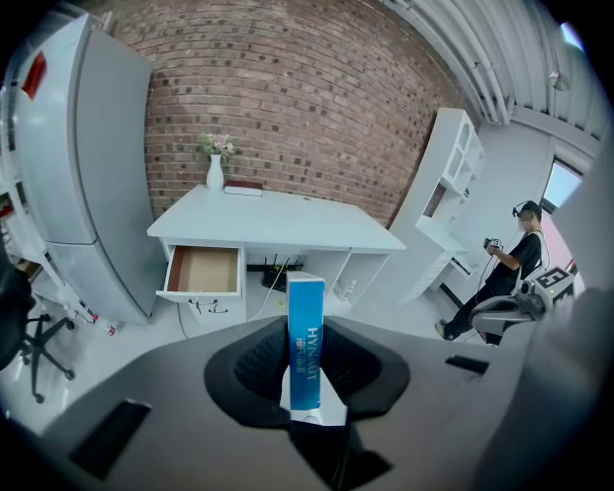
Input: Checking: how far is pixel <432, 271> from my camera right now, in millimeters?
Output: Approx. 1223 mm.
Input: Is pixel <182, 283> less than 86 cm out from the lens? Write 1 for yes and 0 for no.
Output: 1
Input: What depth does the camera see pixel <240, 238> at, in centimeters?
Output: Approx. 51.0 cm.
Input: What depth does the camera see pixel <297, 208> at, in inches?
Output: Approx. 34.1 in.
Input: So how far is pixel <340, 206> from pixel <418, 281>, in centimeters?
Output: Approx. 104.3 cm.
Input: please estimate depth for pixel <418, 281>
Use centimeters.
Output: Approx. 124.1 cm.
